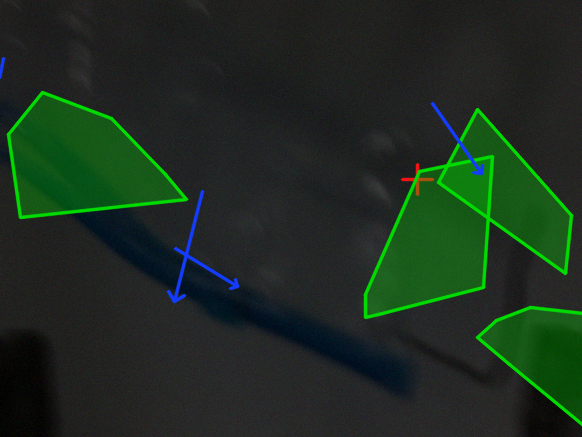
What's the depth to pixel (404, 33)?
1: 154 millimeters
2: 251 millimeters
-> 1
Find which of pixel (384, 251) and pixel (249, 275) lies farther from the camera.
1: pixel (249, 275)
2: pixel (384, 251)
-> 1
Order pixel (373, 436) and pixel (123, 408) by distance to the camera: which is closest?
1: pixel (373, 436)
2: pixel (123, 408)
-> 1
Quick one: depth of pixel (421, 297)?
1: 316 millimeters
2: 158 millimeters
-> 2
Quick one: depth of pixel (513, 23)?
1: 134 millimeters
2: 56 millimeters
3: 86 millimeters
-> 1
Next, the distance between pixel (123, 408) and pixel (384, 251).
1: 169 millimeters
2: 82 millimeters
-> 1
